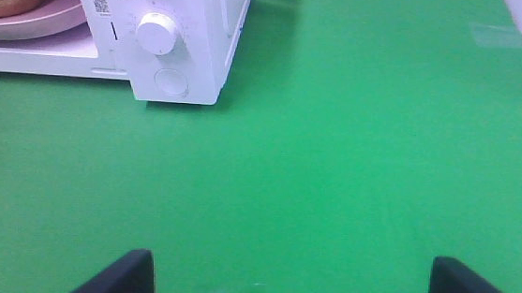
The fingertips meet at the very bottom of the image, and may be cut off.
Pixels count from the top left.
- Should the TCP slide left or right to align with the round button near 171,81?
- left
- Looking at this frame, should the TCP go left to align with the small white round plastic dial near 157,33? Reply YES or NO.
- YES
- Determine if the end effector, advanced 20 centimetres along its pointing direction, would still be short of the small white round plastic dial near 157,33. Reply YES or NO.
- YES
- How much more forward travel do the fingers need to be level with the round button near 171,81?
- approx. 0.392 metres
